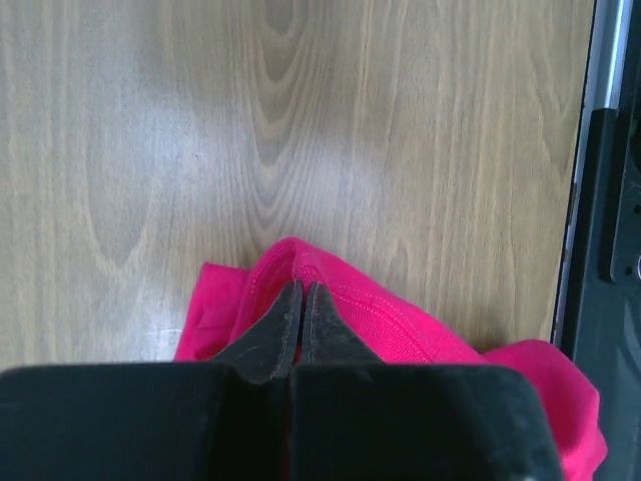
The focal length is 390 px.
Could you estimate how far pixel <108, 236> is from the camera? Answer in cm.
18.1
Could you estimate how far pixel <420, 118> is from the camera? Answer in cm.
21.5
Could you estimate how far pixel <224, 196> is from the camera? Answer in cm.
19.2
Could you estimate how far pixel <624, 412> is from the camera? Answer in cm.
27.3
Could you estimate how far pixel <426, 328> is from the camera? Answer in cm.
17.5
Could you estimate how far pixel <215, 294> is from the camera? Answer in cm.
18.9
